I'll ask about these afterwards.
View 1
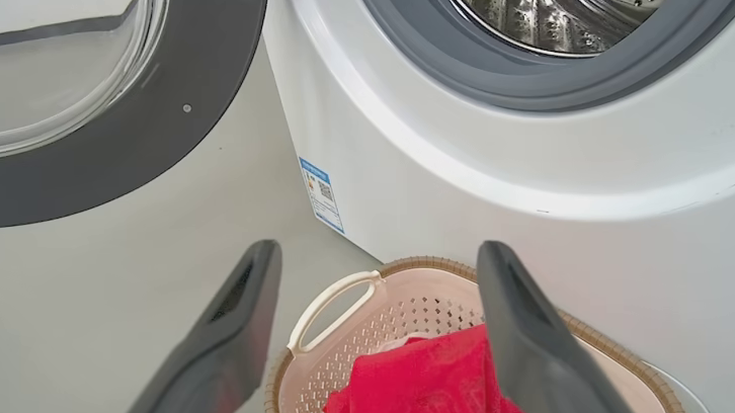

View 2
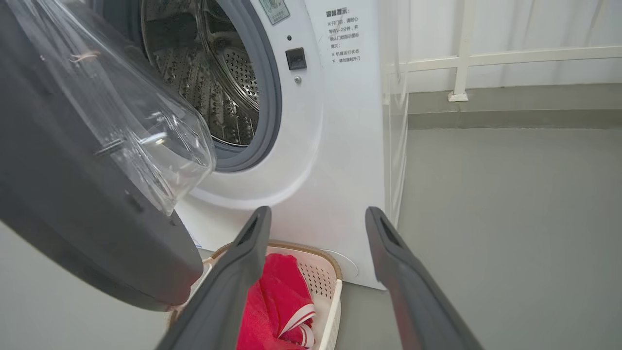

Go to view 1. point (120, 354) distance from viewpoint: 680mm.
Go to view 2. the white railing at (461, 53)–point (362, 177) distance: 1024mm.
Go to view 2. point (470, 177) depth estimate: 805mm.
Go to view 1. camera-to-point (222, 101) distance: 522mm.
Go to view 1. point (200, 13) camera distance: 468mm.
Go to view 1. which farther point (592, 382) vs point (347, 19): Point (347, 19).
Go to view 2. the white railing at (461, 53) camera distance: 976mm.
